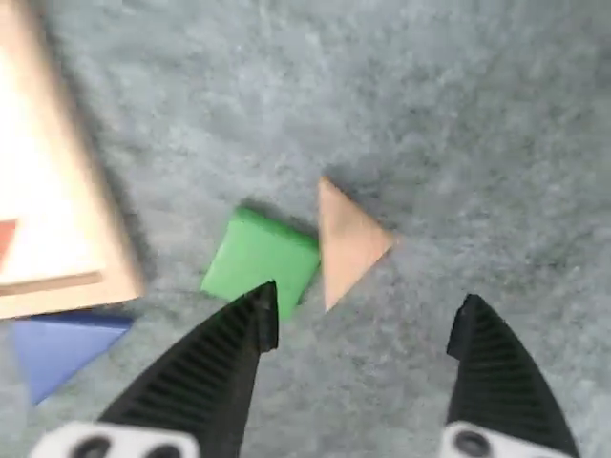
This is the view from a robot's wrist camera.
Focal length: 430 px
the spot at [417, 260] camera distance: 16.6 centimeters
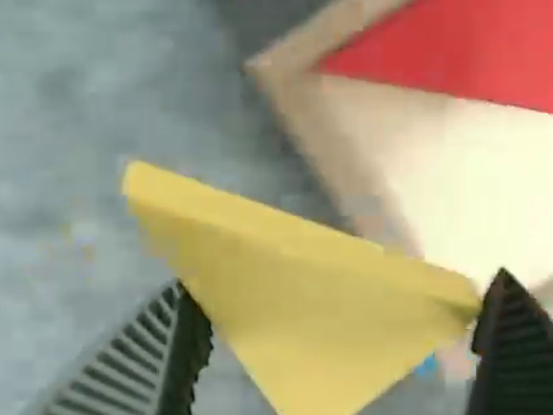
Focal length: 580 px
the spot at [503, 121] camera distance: 14.1 centimeters
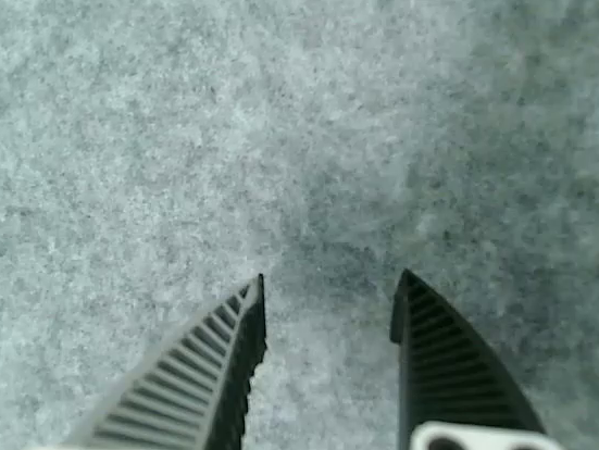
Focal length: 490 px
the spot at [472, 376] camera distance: 8.9 centimeters
